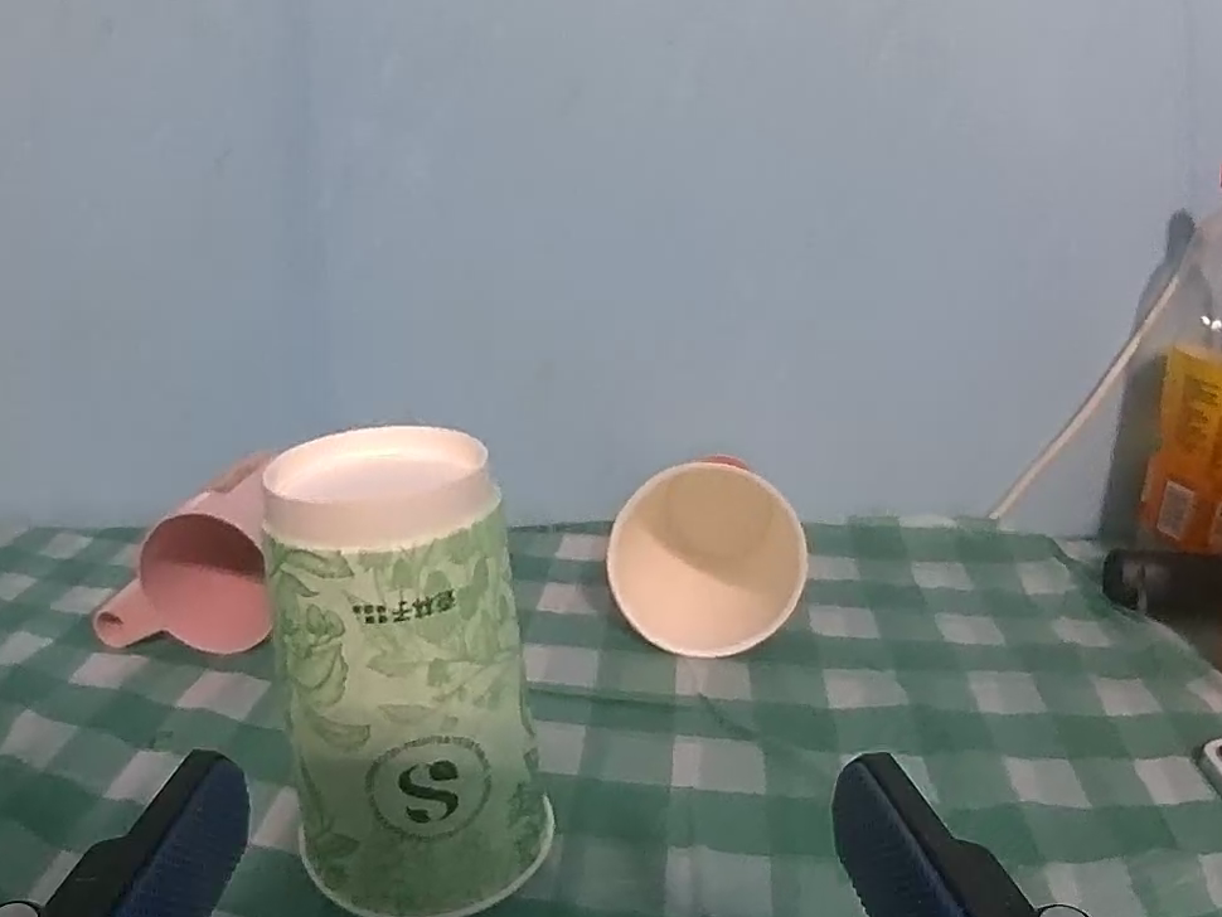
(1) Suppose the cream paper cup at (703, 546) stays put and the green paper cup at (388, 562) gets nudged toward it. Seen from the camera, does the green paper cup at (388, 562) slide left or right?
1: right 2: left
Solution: 1
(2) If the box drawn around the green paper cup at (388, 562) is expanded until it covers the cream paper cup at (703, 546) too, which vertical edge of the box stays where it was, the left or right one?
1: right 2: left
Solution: 2
